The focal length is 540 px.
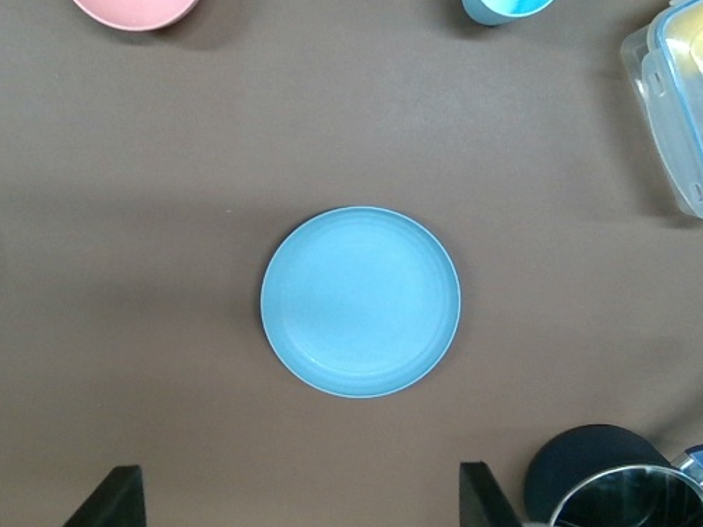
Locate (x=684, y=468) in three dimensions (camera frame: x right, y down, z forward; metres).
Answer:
(0.328, 0.202, 0.527)

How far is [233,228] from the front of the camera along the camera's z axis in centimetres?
54.4

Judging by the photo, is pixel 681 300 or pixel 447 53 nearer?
pixel 447 53

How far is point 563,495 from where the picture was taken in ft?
1.675

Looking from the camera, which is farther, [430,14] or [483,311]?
[483,311]

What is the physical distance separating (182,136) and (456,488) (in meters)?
0.482

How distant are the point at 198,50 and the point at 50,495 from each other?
52.1 cm

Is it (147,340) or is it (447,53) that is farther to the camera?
(147,340)

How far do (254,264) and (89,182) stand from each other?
0.184 metres

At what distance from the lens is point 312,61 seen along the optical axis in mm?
514

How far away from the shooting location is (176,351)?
0.568 meters

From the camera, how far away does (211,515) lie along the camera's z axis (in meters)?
0.606

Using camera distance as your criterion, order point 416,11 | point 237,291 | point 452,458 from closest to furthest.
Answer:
point 416,11 < point 237,291 < point 452,458

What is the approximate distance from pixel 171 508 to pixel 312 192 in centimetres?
39.7

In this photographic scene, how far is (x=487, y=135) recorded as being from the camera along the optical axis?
52.9 cm

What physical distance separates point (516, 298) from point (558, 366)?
3.55 inches

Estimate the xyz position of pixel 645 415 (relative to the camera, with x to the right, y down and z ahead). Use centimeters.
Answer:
(32.1, 16.6, 58.6)

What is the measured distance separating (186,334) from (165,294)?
0.048 m

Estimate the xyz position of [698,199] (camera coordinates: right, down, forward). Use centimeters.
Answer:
(31.5, -5.8, 49.2)

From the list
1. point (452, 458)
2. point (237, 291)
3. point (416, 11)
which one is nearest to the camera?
point (416, 11)

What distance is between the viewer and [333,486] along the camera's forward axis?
0.600m

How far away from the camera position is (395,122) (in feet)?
1.725

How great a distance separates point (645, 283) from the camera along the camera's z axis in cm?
55.8
